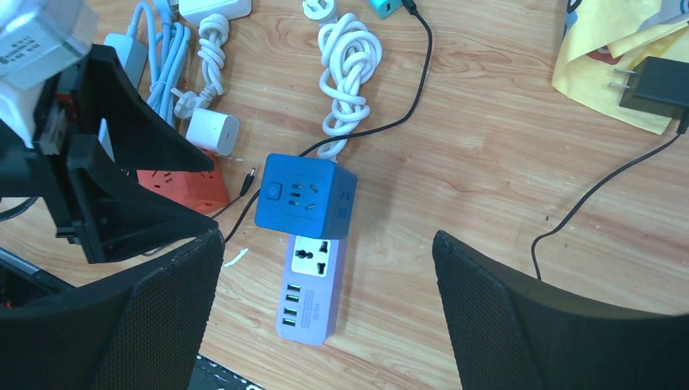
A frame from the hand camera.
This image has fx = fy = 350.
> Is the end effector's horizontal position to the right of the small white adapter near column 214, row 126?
yes
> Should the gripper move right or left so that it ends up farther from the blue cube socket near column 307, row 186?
right
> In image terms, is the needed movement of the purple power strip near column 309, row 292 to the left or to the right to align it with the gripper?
right
